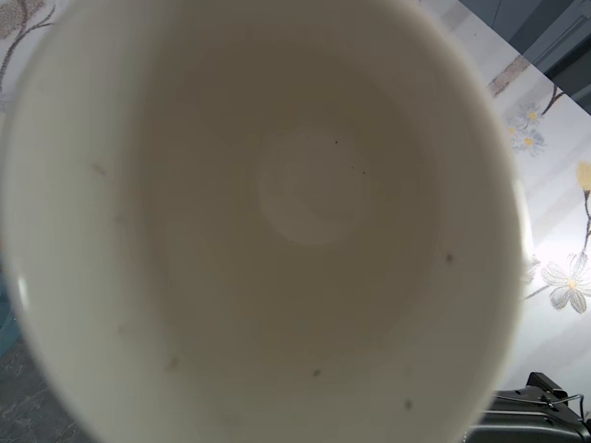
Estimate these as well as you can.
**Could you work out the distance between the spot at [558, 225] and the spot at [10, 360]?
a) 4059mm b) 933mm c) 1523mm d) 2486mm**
b) 933mm

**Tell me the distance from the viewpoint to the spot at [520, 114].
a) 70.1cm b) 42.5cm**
a) 70.1cm

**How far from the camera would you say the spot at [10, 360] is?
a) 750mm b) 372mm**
b) 372mm

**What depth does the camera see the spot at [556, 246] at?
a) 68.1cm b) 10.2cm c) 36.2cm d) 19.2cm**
a) 68.1cm

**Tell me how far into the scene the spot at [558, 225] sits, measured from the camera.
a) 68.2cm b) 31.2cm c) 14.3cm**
a) 68.2cm

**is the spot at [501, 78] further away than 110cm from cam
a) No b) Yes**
a) No

